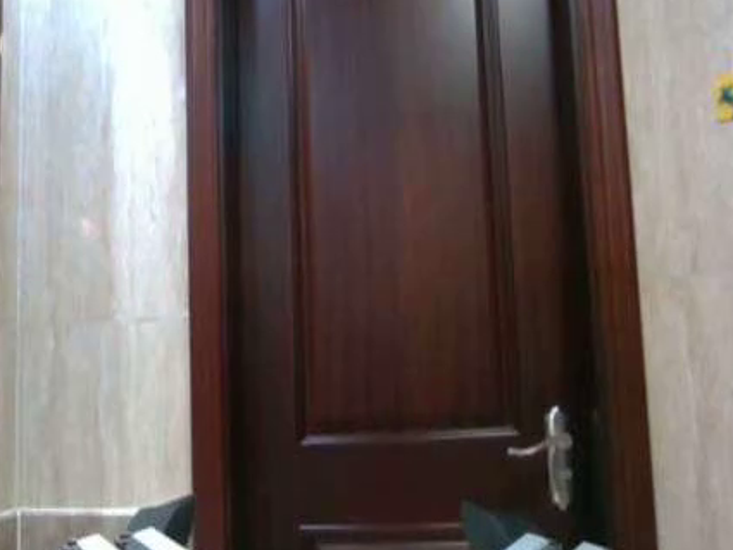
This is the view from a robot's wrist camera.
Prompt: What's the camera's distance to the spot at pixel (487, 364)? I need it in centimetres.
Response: 114.4

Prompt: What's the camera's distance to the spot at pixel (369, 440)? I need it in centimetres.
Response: 113.0

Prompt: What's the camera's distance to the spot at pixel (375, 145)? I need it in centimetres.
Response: 120.9

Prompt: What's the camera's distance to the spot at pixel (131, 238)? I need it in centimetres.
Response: 111.4

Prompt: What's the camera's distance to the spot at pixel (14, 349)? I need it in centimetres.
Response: 107.9

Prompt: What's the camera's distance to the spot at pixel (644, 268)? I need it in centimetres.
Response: 105.7

